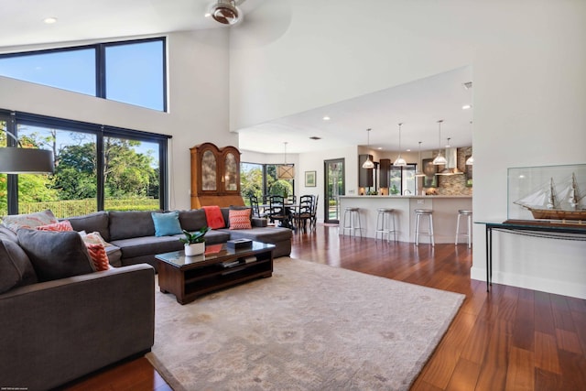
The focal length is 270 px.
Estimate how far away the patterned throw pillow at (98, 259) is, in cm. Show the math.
Opposite edges: (94, 243), (103, 271)
Physical size ≈ 21.4 cm
Size in the image = √((103 − 94)² + (271 − 243)²) = 29 px
Depth = focal length × physical size ÷ size in the image = 270 × 21.4 ÷ 29 = 199.2 cm
